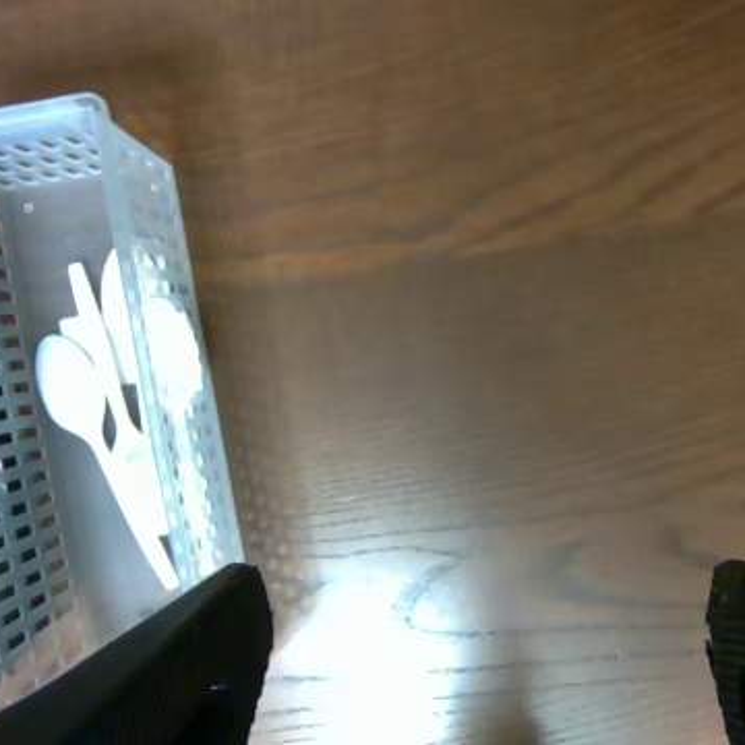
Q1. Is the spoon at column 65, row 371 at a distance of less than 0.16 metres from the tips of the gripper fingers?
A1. No

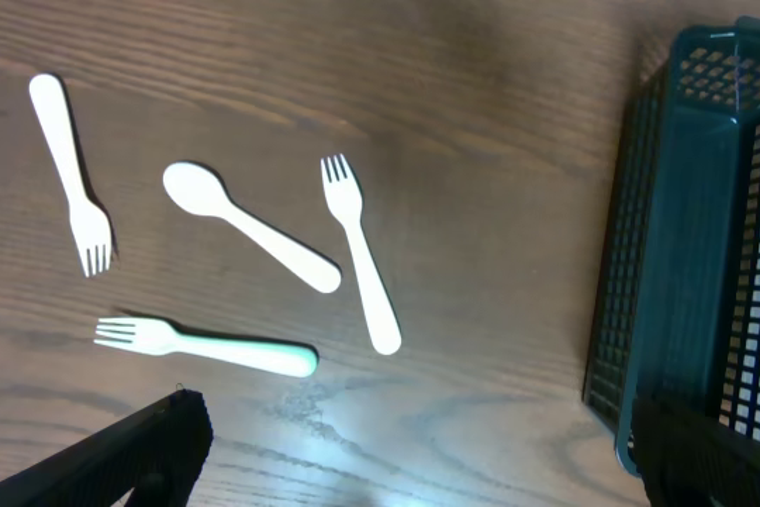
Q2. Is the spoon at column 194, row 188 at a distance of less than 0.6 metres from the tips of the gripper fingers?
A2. Yes

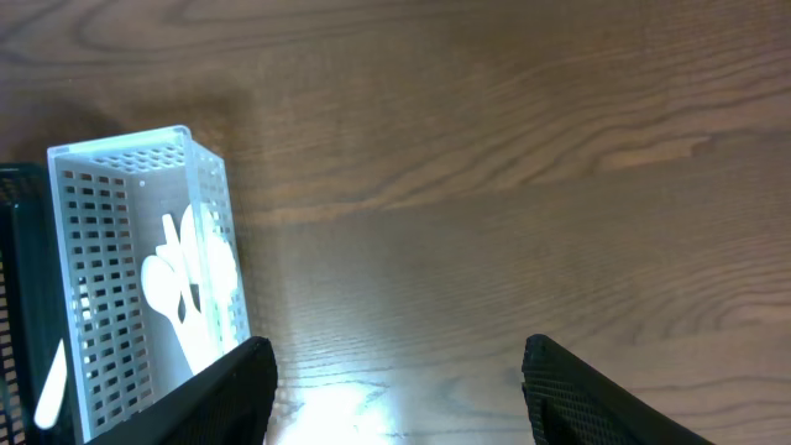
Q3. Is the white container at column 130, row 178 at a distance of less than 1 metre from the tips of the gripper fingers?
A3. Yes

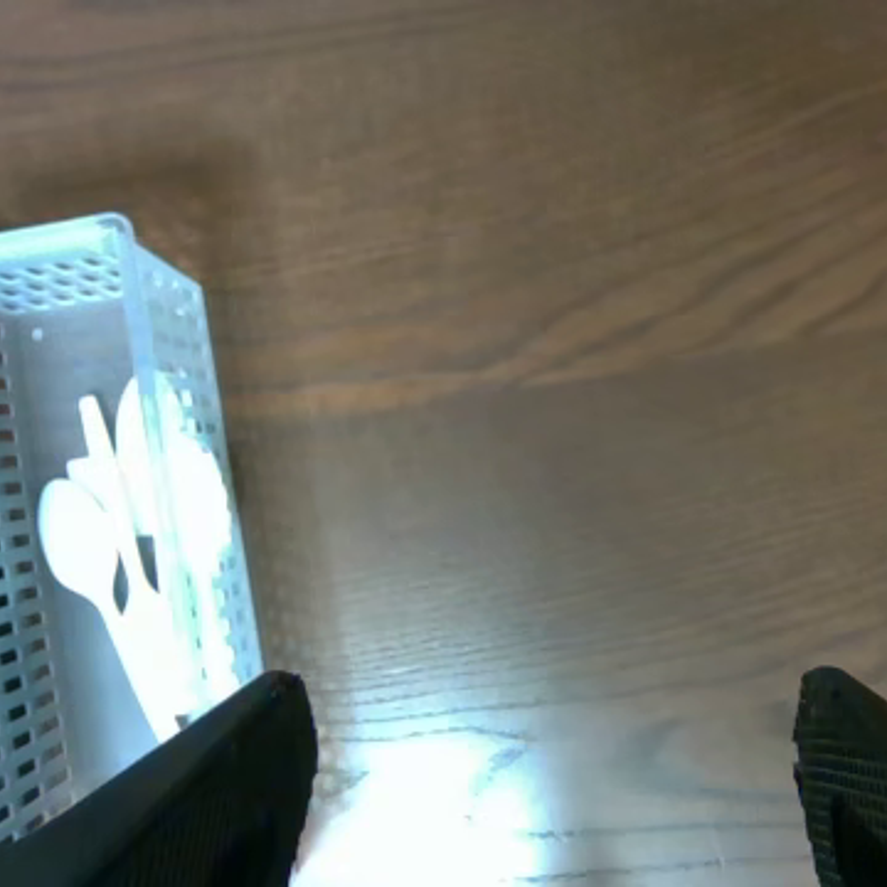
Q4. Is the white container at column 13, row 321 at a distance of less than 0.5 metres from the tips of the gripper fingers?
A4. Yes

